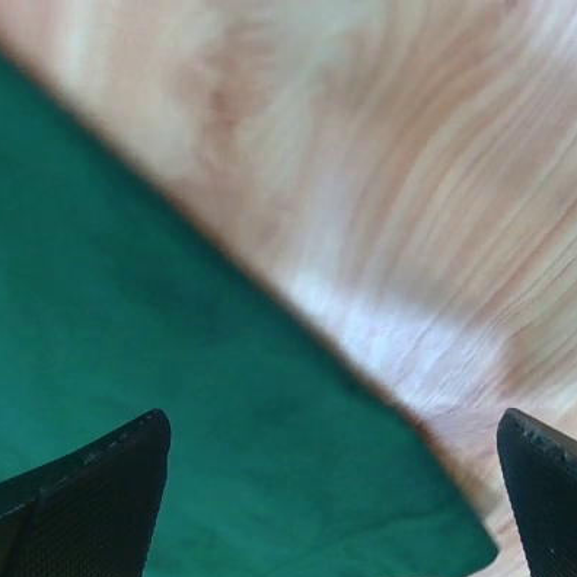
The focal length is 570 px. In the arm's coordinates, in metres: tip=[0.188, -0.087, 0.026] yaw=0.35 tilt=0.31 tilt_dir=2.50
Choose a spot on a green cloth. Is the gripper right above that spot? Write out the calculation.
Green cloth: at (56, 306)
Going straight down, the gripper lands at: (345, 386)
Error right in the image ≈ -0.086 m
Error up in the image ≈ 0.019 m
Image right, in the arm's axes = (cos(yaw), sin(yaw)) = (cos(0.35), sin(0.35)) = (0.939, 0.343)
Image up, in the arm's axes = (-sin(yaw), cos(yaw)) = (-0.343, 0.939)
Move = error right × image right + error up × image up = -0.086 × (0.939, 0.343) + 0.019 × (-0.343, 0.939) = (-0.087, -0.012) m
Target = tip + move = (0.188, -0.087) + (-0.087, -0.012) = (0.101, -0.099) m
Length of the move = √((-0.087)² + (-0.012)²) = 0.088 m
Lined up (within 0.02 m)? 0.088 ≥ 0.02, so no
